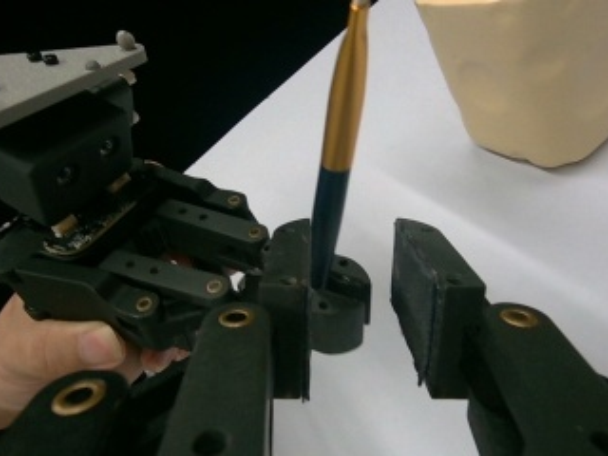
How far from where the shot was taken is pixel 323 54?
0.539m

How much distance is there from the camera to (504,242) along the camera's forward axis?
225mm

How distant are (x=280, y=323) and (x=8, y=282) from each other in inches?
4.70

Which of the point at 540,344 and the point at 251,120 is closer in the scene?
the point at 540,344

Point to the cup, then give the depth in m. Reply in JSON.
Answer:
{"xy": [542, 65], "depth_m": 0.181}

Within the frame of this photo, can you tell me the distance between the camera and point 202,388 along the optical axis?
0.056 m

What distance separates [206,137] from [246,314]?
0.665 meters

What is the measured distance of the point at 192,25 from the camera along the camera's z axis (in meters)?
0.612

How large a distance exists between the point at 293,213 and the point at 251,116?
23.7 centimetres

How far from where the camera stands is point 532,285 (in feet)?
0.661

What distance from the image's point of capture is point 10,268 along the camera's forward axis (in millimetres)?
141

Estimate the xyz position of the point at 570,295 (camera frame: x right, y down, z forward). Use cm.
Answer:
(12.5, 3.2, 18.8)

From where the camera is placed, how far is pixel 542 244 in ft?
0.695

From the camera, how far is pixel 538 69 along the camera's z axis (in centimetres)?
18.3

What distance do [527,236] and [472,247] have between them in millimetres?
29

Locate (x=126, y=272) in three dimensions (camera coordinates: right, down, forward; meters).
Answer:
(-0.059, 0.015, 0.139)

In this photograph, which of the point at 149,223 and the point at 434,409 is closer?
the point at 149,223

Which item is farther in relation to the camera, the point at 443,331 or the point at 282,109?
the point at 282,109
